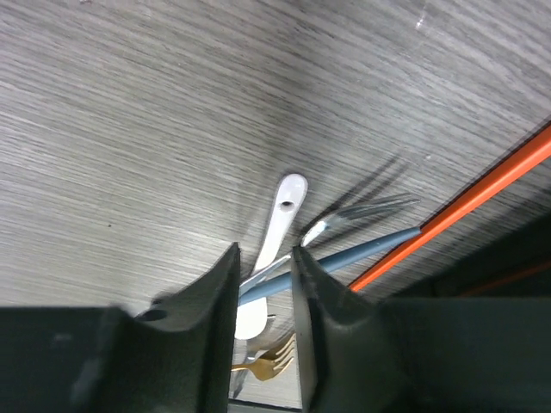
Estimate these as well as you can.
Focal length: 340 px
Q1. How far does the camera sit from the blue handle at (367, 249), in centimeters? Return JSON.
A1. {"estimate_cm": 14.7}

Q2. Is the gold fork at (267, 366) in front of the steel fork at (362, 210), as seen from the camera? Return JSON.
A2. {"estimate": false}

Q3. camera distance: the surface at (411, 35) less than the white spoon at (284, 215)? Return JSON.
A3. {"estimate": true}

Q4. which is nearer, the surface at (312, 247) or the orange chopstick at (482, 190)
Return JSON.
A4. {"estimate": "orange chopstick at (482, 190)"}

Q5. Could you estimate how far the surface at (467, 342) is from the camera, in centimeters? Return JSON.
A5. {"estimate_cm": 3.3}

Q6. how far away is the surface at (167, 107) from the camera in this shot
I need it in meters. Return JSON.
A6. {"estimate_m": 0.104}

